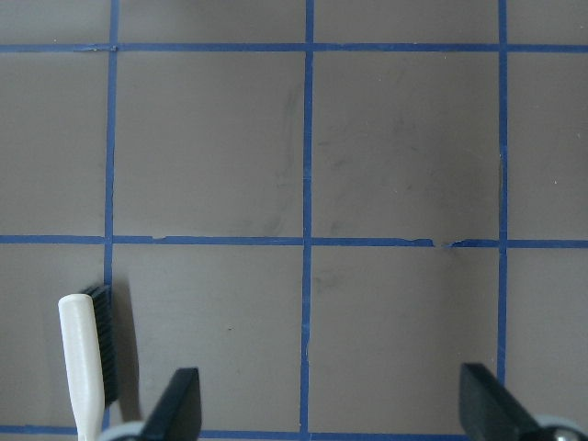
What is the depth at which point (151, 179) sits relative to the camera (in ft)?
1.72

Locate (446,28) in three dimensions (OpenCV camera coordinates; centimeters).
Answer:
(18.0, -23.1, 51.9)

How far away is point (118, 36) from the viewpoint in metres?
0.53

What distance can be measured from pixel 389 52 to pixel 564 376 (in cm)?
44.8

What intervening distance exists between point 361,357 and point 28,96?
523mm

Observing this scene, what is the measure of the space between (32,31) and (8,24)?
3.3cm

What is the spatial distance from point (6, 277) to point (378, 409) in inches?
19.13

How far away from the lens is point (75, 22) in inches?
20.74

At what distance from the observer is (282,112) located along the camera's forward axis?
521 mm

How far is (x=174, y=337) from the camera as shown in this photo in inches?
20.53

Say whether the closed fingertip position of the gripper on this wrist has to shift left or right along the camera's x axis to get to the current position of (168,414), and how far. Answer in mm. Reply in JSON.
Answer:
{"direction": "left", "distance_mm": 46}

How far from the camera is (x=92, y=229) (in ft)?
1.72

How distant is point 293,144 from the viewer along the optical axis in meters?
0.52

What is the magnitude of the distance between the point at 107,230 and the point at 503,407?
1.651 ft

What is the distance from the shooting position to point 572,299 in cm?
51.3

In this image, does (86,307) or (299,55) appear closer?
(86,307)

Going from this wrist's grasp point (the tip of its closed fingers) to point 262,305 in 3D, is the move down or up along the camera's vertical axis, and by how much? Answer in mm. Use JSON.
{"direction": "down", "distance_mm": 48}

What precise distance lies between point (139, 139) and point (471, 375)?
1.592 ft

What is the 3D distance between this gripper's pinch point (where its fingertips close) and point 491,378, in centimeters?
5.7

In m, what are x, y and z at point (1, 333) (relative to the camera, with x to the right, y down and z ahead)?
(-0.371, 0.145, 0.525)

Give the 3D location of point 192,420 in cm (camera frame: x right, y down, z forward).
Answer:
(-3.4, 6.4, 13.5)

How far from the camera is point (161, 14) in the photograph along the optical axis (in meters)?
0.53

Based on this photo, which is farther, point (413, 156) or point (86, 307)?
point (413, 156)

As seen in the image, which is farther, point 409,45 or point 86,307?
point 409,45

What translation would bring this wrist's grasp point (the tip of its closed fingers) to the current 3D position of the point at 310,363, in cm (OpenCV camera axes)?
(0.2, 11.8, 35.9)
